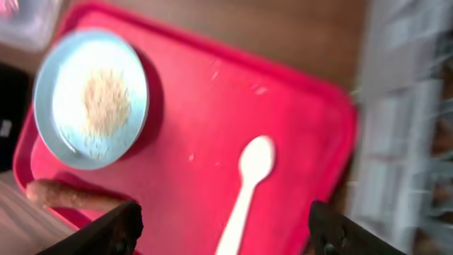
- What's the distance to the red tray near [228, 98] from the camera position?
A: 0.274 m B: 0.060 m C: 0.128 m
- A
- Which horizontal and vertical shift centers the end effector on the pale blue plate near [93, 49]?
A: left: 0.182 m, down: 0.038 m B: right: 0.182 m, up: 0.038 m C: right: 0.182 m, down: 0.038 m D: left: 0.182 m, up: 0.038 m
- D
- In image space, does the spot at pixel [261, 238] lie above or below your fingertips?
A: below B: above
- A
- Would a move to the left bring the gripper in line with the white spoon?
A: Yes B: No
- B
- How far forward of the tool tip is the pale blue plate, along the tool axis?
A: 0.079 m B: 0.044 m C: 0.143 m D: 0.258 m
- D
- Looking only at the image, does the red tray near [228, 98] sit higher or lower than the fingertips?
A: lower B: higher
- B
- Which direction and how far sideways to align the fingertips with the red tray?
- Right: 0.004 m.
